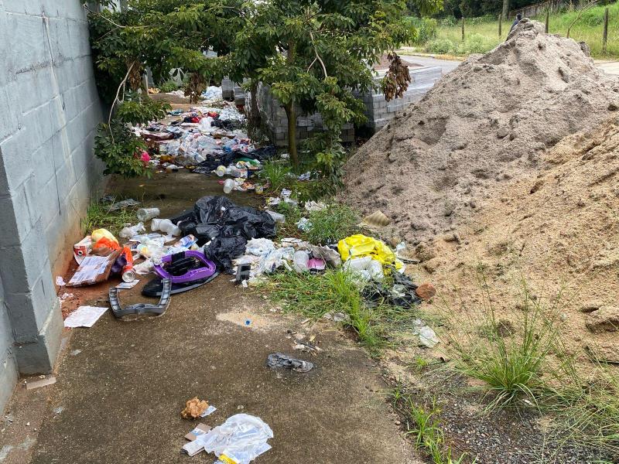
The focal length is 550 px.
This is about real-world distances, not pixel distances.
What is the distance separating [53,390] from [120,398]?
0.46 metres

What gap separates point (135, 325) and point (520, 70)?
214 inches

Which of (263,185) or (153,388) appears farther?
(263,185)

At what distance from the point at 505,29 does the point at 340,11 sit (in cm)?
2526

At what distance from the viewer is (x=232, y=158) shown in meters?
8.99

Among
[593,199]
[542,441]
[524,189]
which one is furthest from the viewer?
[524,189]

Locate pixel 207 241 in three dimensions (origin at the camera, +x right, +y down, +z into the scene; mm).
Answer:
(-1064, 101, 5703)

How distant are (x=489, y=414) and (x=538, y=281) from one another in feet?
4.57

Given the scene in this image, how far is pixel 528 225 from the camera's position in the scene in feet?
15.5

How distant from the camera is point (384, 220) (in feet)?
19.6

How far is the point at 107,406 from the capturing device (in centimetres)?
334

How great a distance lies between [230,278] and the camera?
5.06 meters

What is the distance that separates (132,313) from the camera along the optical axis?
4.39 meters

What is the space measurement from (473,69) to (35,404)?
20.4ft

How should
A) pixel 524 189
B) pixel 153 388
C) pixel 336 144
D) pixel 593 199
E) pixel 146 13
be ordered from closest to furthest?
pixel 153 388 < pixel 593 199 < pixel 524 189 < pixel 336 144 < pixel 146 13

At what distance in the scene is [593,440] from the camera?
285 cm

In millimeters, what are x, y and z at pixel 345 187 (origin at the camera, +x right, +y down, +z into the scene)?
(461, -569, 6980)

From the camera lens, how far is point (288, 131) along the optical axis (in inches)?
334

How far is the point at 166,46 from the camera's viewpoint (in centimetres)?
713

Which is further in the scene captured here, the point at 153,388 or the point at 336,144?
the point at 336,144

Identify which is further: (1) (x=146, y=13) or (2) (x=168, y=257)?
(1) (x=146, y=13)

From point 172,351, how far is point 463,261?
2561mm

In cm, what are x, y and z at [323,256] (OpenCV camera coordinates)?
(13, 23, 513)
